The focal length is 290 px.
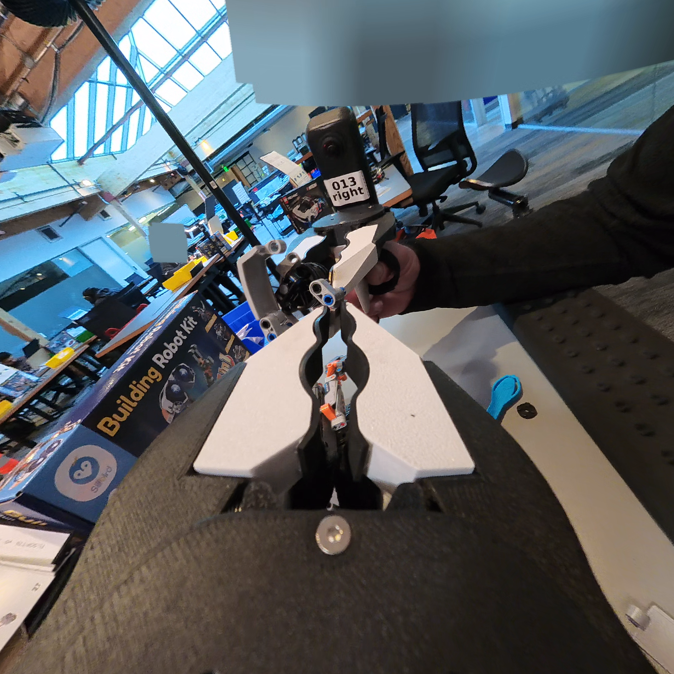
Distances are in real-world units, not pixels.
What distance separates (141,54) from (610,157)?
6.520 m

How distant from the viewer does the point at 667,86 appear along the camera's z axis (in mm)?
2135

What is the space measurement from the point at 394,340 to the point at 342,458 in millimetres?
206

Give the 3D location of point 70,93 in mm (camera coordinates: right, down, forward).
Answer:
(-3020, -2767, 3230)

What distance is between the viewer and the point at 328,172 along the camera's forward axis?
26.8cm

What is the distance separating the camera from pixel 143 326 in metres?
2.084

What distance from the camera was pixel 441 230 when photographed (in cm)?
228.1

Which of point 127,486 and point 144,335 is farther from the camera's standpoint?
point 144,335

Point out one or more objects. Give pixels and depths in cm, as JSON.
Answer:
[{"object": "orange-and-grey model", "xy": [333, 394], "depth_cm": 29.1}]

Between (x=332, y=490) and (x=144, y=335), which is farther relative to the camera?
(x=144, y=335)

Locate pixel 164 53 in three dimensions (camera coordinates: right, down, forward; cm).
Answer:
(-285.5, -469.5, 471.4)

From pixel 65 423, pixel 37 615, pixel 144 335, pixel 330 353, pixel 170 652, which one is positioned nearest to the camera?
pixel 170 652

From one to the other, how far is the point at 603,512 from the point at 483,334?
0.728 ft

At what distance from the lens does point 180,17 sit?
4.364 m

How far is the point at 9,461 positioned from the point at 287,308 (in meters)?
3.291

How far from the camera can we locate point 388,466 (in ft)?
0.218

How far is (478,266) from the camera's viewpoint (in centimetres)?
33.0

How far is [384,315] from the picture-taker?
308 mm
